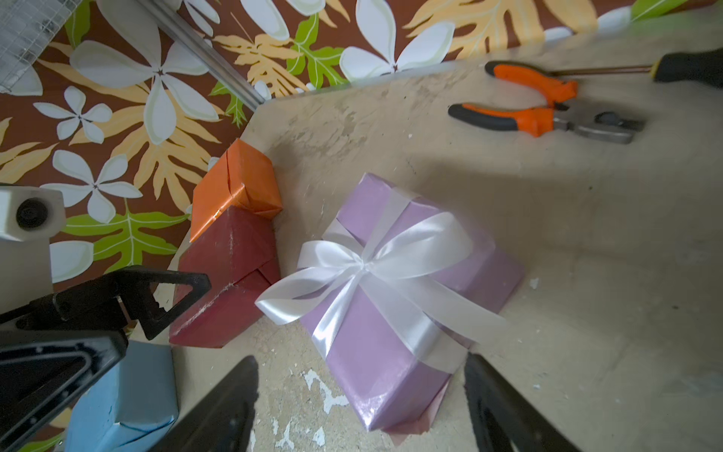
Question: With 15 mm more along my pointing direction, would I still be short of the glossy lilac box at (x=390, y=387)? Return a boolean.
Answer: true

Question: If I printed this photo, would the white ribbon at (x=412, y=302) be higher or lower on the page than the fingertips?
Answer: In the photo, the white ribbon at (x=412, y=302) appears higher than the fingertips.

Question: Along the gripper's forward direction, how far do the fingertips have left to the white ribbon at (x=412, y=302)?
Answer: I'd say 6 cm.

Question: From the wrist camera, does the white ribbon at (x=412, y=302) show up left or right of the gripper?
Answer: It's right for the white ribbon at (x=412, y=302).

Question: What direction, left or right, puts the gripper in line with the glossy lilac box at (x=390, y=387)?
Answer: Right, judging by the image.

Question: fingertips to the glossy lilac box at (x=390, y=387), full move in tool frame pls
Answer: You'd move 2 cm to the right, 6 cm down and 3 cm forward.

